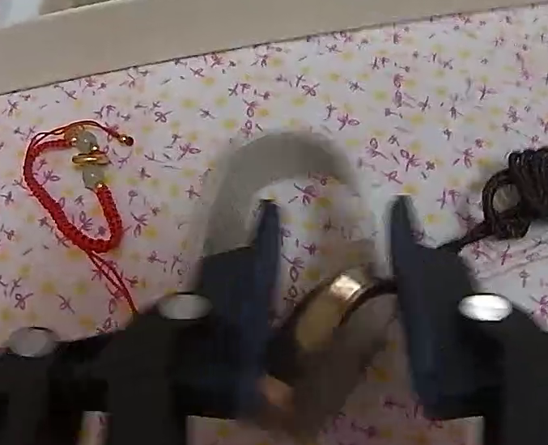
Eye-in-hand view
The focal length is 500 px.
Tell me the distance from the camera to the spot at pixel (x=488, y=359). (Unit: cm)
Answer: 7.3 centimetres.
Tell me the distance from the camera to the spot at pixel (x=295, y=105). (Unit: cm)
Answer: 17.8 centimetres.
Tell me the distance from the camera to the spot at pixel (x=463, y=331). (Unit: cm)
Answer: 7.8 centimetres.
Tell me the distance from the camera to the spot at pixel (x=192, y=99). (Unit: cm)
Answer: 18.3 centimetres.
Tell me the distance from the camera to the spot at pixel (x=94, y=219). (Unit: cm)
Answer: 16.0 centimetres.
